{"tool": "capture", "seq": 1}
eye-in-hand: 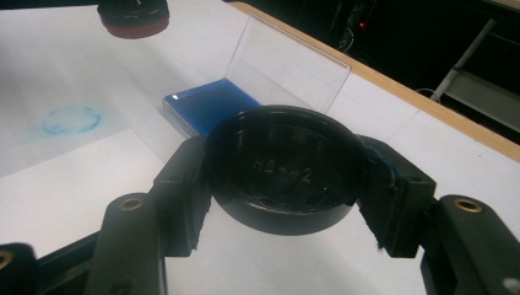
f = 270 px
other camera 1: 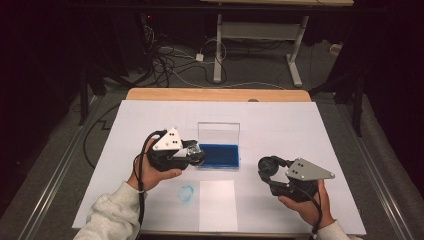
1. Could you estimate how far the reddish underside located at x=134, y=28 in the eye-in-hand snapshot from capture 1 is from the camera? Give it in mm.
197
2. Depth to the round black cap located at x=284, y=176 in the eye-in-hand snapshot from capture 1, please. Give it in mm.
87
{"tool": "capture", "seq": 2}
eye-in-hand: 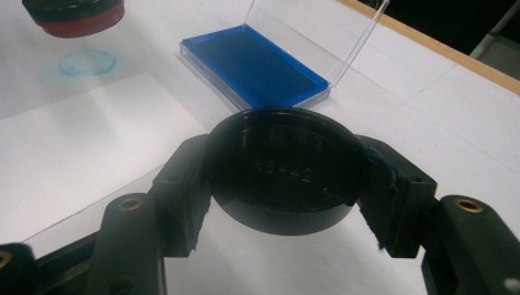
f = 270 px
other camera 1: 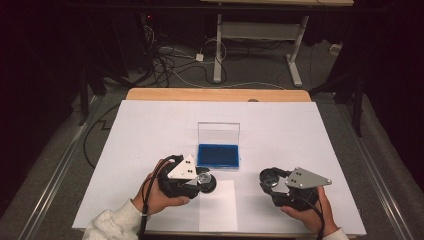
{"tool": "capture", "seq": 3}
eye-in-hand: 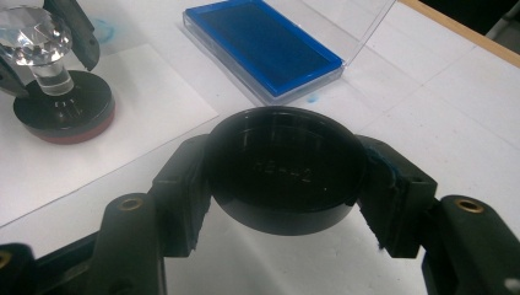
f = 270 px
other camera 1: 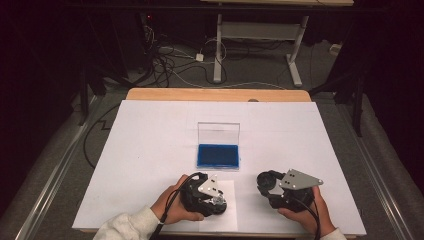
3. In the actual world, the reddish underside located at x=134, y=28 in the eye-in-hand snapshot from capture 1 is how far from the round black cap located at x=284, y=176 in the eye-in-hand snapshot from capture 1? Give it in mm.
178
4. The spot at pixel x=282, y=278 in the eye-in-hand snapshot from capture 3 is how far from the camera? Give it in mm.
138
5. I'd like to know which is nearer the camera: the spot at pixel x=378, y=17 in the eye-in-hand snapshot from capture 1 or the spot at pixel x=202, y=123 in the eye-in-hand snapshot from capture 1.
spot at pixel x=202, y=123 in the eye-in-hand snapshot from capture 1
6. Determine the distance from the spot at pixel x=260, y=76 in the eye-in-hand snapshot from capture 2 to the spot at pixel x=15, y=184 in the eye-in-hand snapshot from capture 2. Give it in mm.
197
